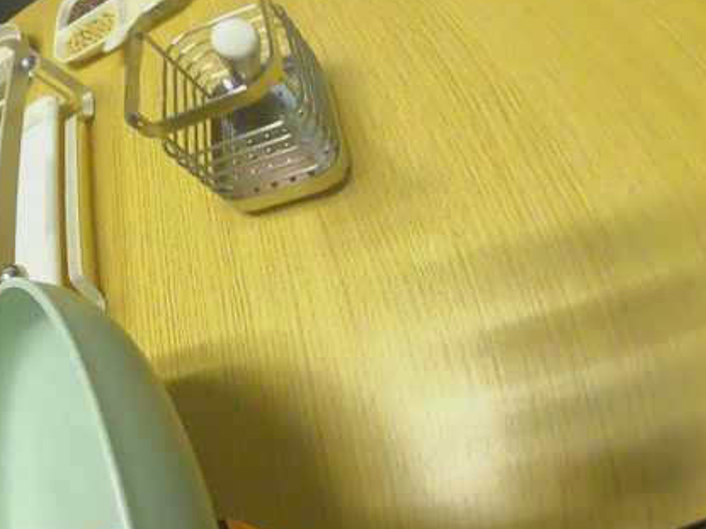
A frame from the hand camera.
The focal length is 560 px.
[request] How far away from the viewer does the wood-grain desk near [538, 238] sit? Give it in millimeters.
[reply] about 235 mm
